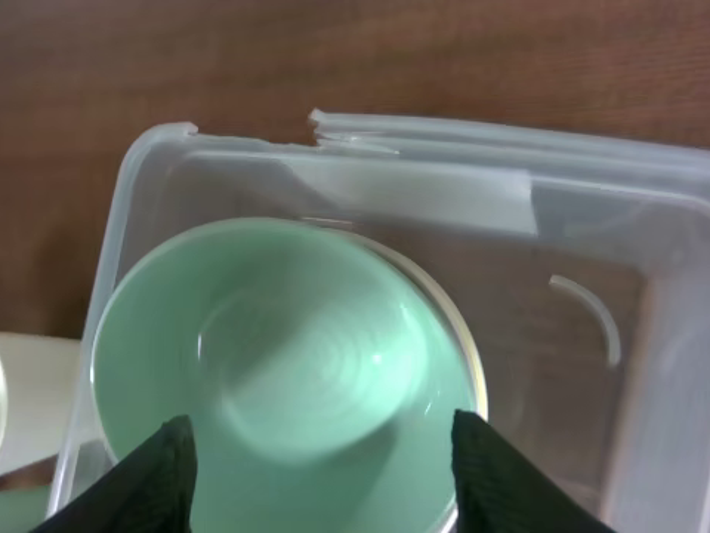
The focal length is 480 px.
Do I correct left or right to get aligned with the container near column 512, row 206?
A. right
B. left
A. right
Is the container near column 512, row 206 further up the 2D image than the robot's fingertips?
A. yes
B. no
A. yes
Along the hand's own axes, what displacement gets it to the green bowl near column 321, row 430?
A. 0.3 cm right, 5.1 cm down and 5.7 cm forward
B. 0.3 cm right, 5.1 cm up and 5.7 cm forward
A. 0.3 cm right, 5.1 cm down and 5.7 cm forward
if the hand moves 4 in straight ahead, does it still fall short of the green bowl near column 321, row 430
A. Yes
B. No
B. No
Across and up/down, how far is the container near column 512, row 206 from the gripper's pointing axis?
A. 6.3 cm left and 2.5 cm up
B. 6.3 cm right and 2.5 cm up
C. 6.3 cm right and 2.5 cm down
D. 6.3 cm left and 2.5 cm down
B. 6.3 cm right and 2.5 cm up
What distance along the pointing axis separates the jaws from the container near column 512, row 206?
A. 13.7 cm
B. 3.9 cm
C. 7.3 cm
C. 7.3 cm
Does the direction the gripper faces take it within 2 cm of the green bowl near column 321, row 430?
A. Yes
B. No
B. No
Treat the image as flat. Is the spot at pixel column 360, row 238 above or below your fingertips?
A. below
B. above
B. above
